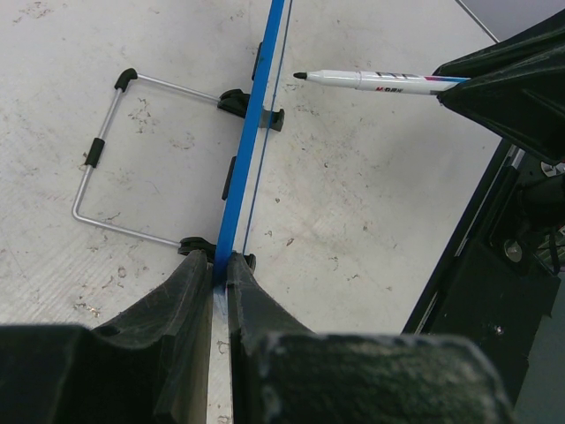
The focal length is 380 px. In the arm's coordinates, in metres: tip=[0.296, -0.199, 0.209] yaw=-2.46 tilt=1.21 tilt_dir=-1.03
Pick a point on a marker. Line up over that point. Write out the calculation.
Marker: at (361, 79)
Spot straight below the gripper: (149, 300)
Error right in the image ≈ 0.077 m
Error up in the image ≈ 0.101 m
Image right, in the arm's axes = (cos(yaw), sin(yaw)) = (cos(-2.46), sin(-2.46)) = (-0.777, -0.630)
Image up, in the arm's axes = (-sin(yaw), cos(yaw)) = (0.630, -0.777)
Move = error right × image right + error up × image up = 0.077 × (-0.777, -0.630) + 0.101 × (0.630, -0.777) = (0.004, -0.127) m
Goal = tip + move = (0.296, -0.199) + (0.004, -0.127) = (0.300, -0.326) m
Distance to move = √(0.004² + (-0.127)²) = 0.127 m
Already lined up (within 0.02 m)? 0.127 ≥ 0.02, so no
